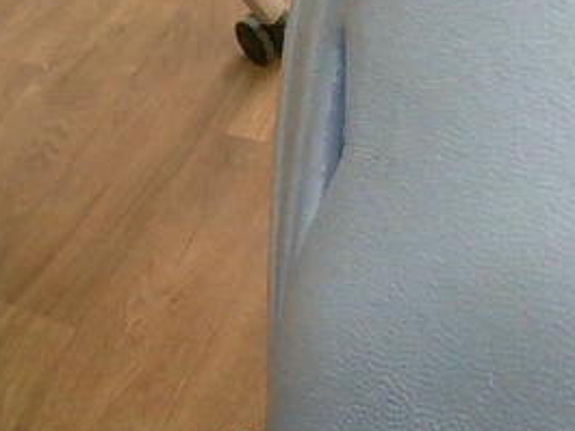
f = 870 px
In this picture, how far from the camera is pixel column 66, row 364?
~64.7cm
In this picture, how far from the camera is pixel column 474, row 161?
~8.0cm
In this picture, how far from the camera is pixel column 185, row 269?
~69.4cm
